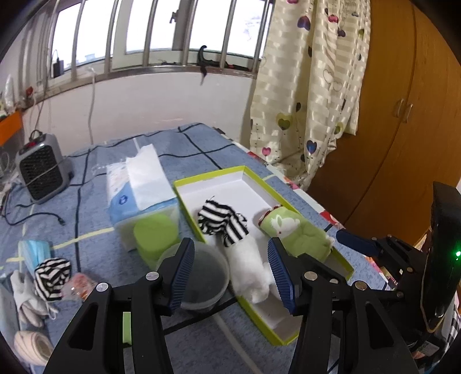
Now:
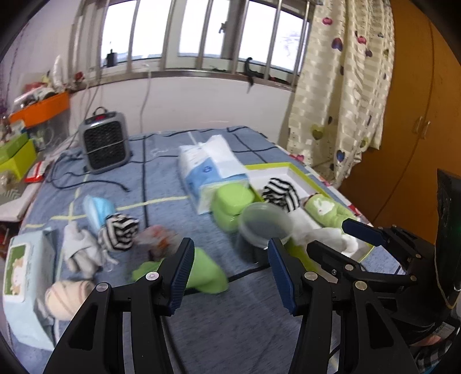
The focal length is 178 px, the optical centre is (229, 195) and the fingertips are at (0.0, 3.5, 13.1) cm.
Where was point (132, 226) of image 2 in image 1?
[61, 273]
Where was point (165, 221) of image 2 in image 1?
[94, 262]
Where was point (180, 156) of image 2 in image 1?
[107, 178]
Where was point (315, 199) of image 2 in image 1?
[274, 217]
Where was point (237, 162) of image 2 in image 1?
[166, 182]
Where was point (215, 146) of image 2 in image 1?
[142, 161]
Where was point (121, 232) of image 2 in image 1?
[49, 283]
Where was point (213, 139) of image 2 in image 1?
[143, 151]
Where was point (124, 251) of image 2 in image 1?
[59, 299]
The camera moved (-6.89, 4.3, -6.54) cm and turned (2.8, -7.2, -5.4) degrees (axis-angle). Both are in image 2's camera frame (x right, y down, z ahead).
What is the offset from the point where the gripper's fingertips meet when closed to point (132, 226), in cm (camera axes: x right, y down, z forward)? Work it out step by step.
Match in image 1: (61, 273)
Lens distortion: too large to triangulate
Depth by eye ~ 21.3 cm
Right of the camera ~ -13.2 cm
Down from the camera ~ 4.2 cm
From the fingertips = (right, down, depth) - fingertips = (-13.2, 4.2, 21.3) - (0.0, 3.5, 13.1) = (-13.2, 0.7, 8.2) cm
Is that point where the fingertips would close? no
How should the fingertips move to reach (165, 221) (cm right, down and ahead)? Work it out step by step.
Match in image 1: (94, 262)
Lens distortion: too large to triangulate
Depth by eye ~ 26.1 cm
Right of the camera ~ -9.9 cm
Down from the camera ~ 4.1 cm
From the fingertips = (right, down, depth) - fingertips = (-9.9, 4.1, 26.1) - (0.0, 3.5, 13.1) = (-9.9, 0.6, 13.0) cm
Is that point where the fingertips would close? no
